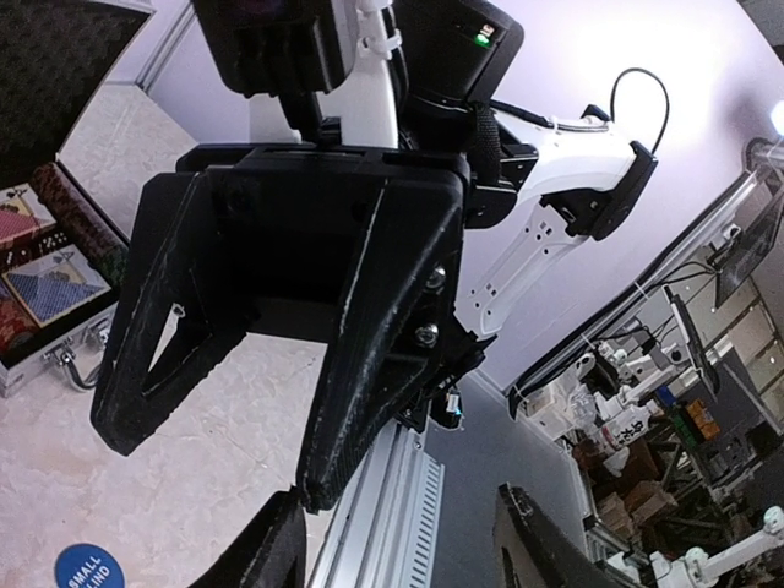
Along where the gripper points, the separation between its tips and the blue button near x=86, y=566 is 3.3 centimeters.
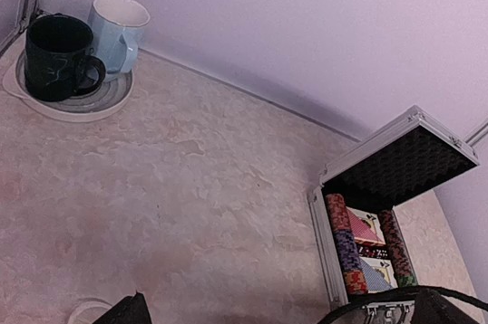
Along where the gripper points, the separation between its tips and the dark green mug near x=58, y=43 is 31.6 centimeters.
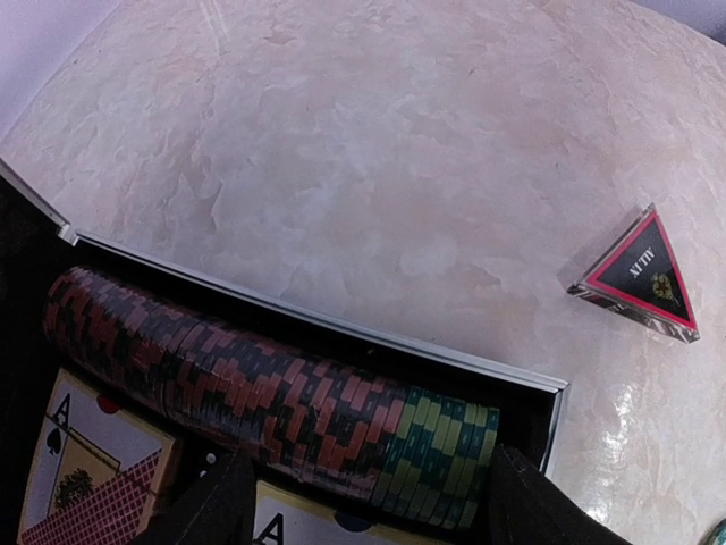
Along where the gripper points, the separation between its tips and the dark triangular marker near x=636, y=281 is 6.4 centimeters.
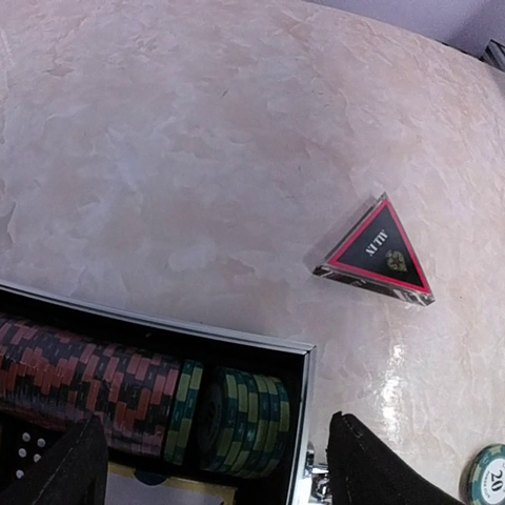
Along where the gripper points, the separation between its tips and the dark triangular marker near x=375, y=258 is 9.6 centimeters.
